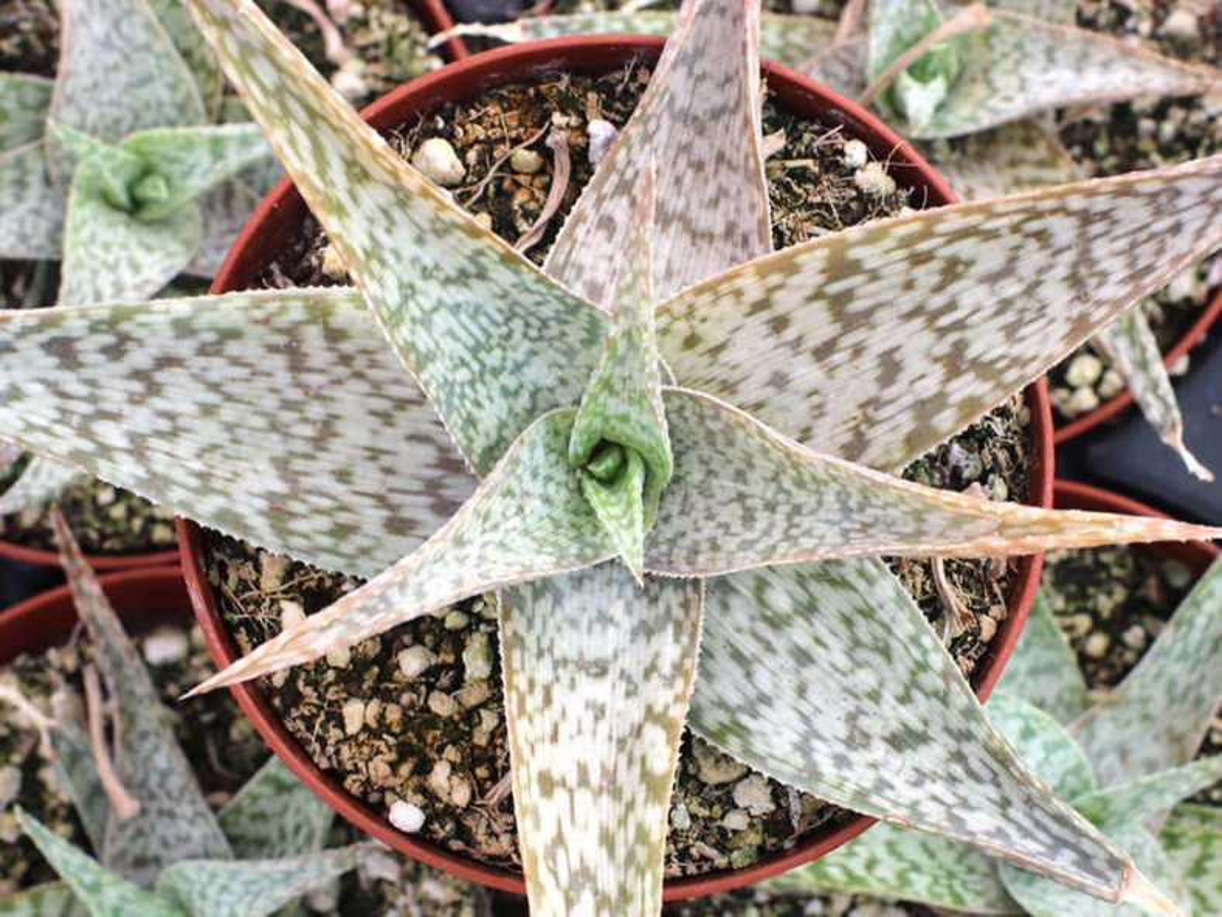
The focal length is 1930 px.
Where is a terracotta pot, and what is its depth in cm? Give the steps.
Pixel: (290, 216)
Opposite edges: (489, 880), (650, 42)
Size in the image = √((650 - 489)² + (880 - 42)²) = 853 px
True size ≈ 9.6 cm
Distance from the camera = focal length · true size / size in the image = 1930 · 9.6 / 853 = 21.7 cm
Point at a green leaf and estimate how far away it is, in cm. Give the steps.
Pixel: (872, 719)
Opposite edges: (707, 598), (1120, 886)
Size in the image = √((1120 - 707)² + (886 - 598)²) = 504 px
True size ≈ 4.9 cm
Distance from the camera = focal length · true size / size in the image = 1930 · 4.9 / 504 = 18.8 cm
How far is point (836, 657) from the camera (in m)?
0.191
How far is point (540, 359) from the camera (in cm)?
18.3
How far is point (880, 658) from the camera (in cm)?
19.0
